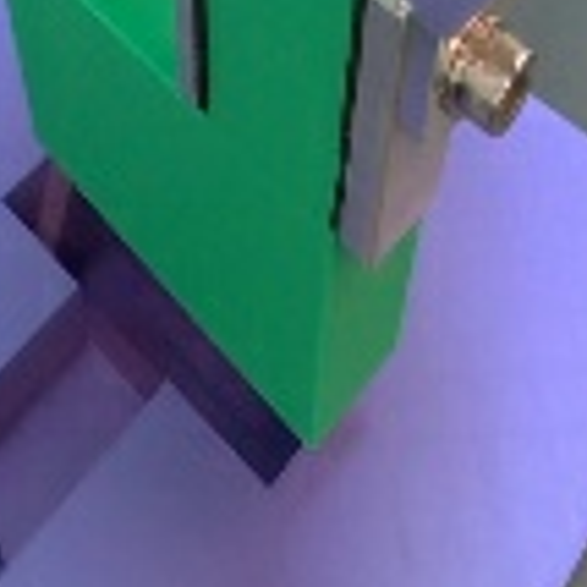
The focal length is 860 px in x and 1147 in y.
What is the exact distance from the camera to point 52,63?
0.193m

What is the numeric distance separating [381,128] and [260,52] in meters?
0.025

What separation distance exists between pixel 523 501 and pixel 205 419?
0.261ft

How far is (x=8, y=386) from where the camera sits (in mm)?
226

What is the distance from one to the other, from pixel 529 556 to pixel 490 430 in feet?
0.085

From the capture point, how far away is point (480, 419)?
0.219 m

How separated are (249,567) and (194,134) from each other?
0.080 meters

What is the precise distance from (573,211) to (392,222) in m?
0.132

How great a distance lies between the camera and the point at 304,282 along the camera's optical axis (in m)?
0.156

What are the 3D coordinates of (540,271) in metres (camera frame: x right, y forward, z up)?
(0.068, 0.241, 0.004)

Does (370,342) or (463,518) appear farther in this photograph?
(463,518)

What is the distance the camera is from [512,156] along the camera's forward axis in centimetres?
26.0

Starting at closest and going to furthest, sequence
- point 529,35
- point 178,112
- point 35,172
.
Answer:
point 178,112 < point 35,172 < point 529,35

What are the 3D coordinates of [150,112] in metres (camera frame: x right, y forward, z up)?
(-0.028, 0.170, 0.027)

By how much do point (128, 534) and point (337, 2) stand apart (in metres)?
0.119

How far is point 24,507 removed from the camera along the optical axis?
0.226 metres

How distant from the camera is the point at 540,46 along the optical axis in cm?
36.5

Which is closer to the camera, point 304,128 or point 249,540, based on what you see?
point 304,128

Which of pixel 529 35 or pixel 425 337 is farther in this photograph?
pixel 529 35

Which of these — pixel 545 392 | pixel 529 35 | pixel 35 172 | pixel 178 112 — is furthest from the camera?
pixel 529 35

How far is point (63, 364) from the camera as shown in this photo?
0.243 m

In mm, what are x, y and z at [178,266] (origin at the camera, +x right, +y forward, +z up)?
(-26, 191, 5)

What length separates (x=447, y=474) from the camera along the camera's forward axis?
0.694 feet
